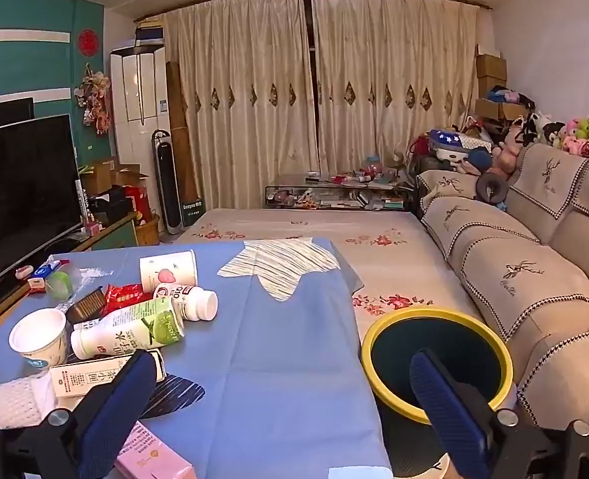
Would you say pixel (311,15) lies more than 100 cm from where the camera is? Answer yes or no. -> yes
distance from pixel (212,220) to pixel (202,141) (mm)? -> around 896 mm
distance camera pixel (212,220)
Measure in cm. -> around 250.3 cm
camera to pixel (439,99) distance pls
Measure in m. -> around 2.420 m
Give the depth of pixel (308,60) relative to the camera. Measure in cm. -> around 249.1 cm
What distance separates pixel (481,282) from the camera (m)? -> around 1.120 m
